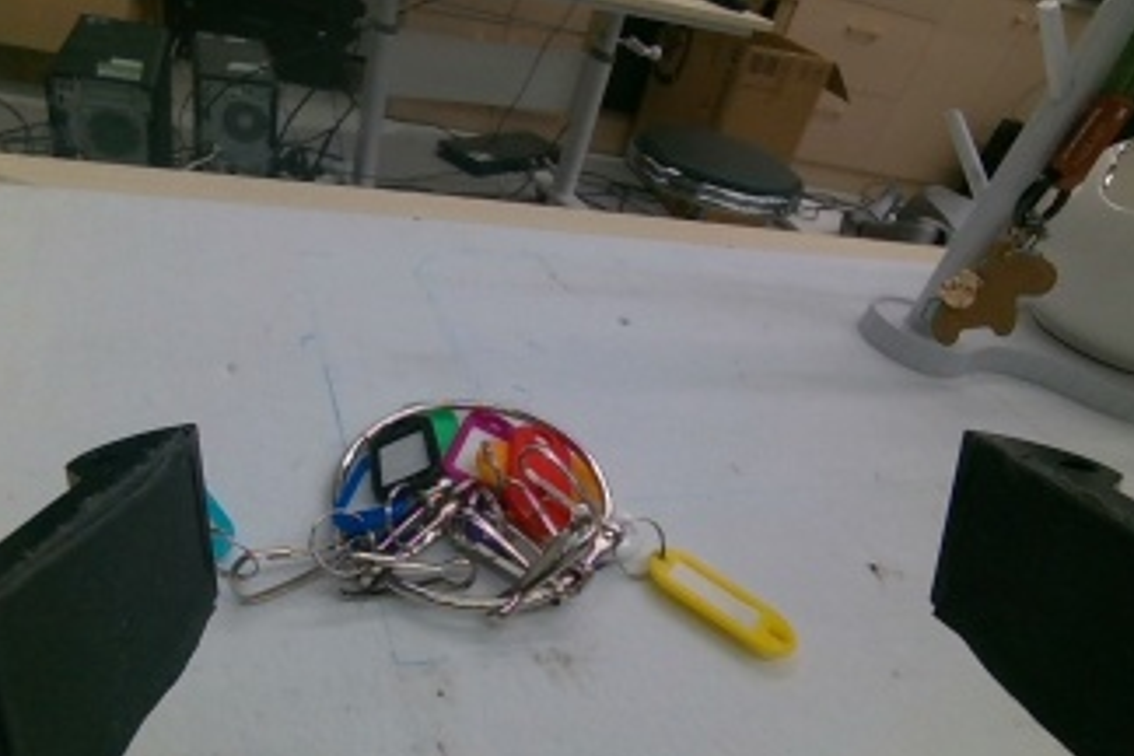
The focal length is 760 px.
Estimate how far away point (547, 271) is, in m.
0.38
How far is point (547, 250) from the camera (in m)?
0.40
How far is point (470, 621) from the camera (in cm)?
20.4
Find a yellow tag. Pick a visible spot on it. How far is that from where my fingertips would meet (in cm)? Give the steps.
Where the fingertips would meet: pixel (562, 466), depth: about 11.4 cm
Yellow tag: pixel (684, 575), depth: about 23.3 cm
Ahead = object depth - fingertip depth = 23.3 - 11.4 = 11.9 cm
Right of the fingertips: about 4.8 cm
Down from the fingertips: about 4.1 cm
Total distance = sqrt(ahead^2 + right^2 + down^2) = sqrt(11.9^2 + 4.8^2 + 4.1^2) = 13.5 cm
